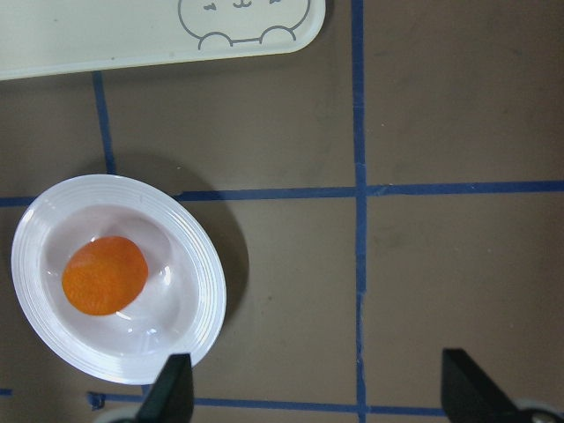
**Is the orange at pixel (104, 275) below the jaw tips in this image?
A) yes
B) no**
B)

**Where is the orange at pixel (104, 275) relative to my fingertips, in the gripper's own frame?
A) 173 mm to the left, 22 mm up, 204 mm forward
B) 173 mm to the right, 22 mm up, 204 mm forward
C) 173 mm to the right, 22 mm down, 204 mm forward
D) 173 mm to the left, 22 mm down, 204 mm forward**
D)

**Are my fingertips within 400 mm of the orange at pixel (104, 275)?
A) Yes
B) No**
A)

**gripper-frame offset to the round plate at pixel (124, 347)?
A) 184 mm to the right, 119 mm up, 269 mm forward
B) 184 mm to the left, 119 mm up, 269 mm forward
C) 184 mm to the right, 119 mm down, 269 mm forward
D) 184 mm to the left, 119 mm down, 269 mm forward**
D)

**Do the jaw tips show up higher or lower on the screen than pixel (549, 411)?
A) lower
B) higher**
B)

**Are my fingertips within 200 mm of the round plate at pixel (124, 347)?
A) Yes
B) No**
B)

